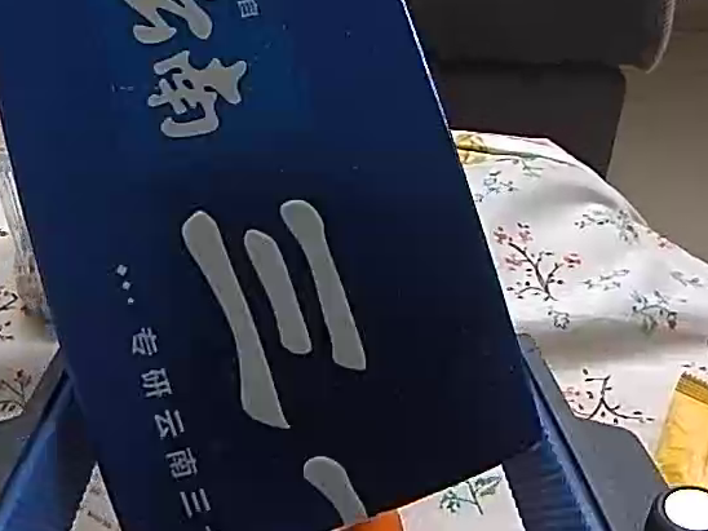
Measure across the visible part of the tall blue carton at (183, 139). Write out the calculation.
Real span ≈ 5.4 cm
Edges: (19, 195), (422, 60)
Span in pixels = √((422 − 19)² + (195 − 60)²) = 425 px
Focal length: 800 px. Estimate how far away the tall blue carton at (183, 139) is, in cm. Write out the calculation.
Depth = focal length × real span / span in pixels = 800 × 5.4 / 425 = 10.2 cm
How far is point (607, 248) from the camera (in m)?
0.438
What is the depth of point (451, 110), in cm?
68.8
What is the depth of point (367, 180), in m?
0.096
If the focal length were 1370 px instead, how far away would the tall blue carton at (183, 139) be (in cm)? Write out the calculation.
Depth = focal length × real span / span in pixels = 1370 × 5.4 / 425 = 17.4 cm
